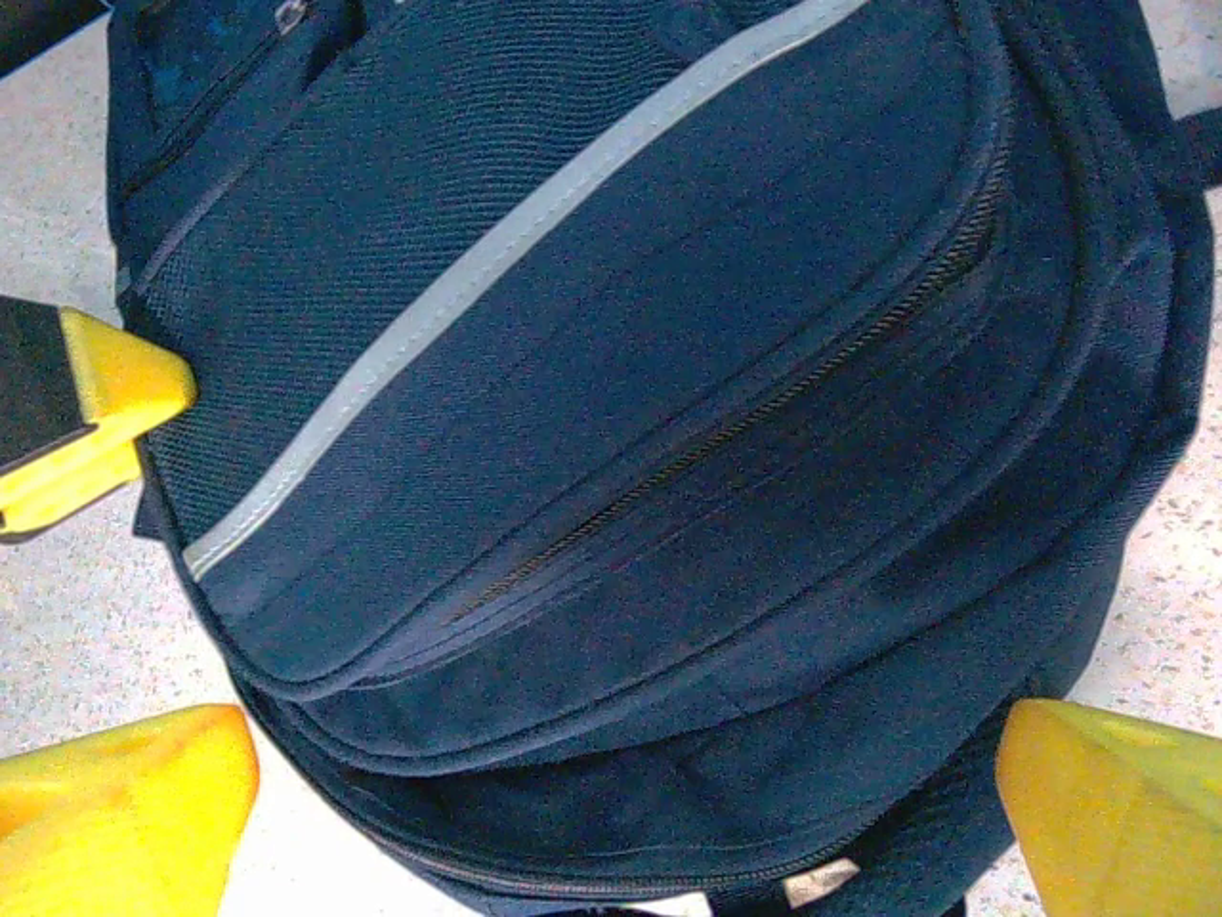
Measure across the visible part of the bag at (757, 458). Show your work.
Real span ≈ 26.5 cm
Edges: (144, 458), (1175, 458)
Span in the image = 1175 − 144 = 1031 px
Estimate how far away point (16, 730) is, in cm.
40.7
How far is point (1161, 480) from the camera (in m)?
0.144
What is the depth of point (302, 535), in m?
0.192
